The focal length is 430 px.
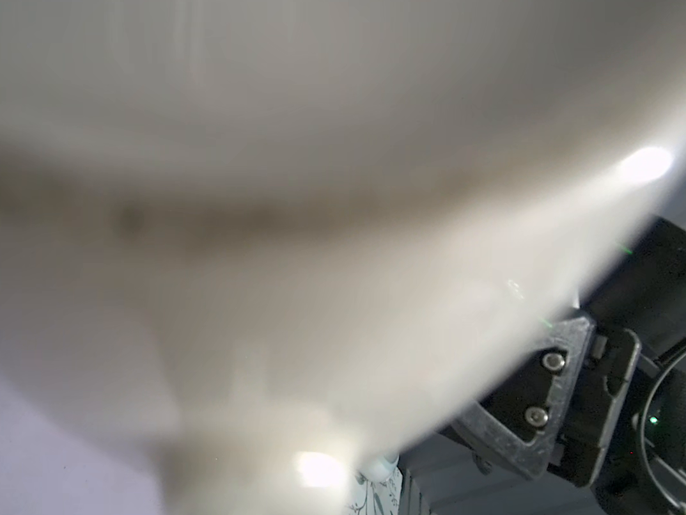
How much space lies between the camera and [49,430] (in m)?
0.202

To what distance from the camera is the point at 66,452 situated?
0.205m

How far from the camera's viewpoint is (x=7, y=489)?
6.65 inches

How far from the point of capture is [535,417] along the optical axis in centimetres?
18.6

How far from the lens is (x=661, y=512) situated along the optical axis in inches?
10.31

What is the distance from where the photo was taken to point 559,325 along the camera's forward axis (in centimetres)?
19.3

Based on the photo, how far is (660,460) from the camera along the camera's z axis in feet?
0.858

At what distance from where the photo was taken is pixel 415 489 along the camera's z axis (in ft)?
2.275

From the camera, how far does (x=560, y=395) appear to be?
188 millimetres
